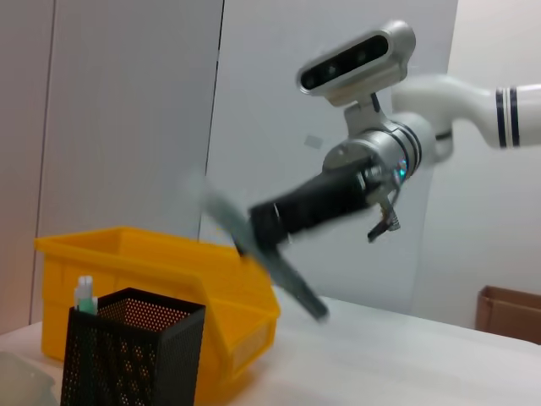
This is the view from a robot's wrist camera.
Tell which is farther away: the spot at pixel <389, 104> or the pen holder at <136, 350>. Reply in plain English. Probably the spot at pixel <389, 104>.
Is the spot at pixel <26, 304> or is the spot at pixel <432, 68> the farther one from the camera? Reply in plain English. That's the spot at pixel <432, 68>.
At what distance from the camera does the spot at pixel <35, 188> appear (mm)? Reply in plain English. It's roughly 584 mm from the lens.
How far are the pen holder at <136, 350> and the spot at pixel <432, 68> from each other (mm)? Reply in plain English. About 690 mm, straight-line.
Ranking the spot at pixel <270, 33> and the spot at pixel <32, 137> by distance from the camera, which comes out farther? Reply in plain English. I think the spot at pixel <270, 33>.
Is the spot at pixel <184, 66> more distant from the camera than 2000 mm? No
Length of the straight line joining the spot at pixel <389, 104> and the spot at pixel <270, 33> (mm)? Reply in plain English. approx 244 mm
